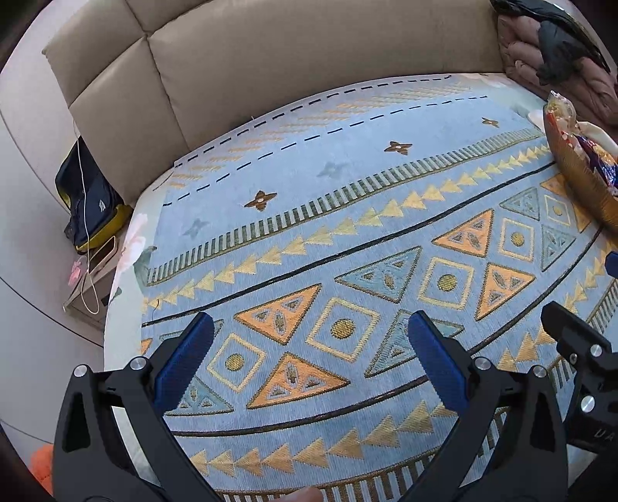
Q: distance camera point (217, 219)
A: 0.292 meters.
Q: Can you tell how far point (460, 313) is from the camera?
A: 0.157 meters.
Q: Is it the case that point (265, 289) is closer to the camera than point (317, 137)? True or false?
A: True.
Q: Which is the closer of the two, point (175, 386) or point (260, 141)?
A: Point (175, 386).
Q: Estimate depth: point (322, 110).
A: 0.386 meters.
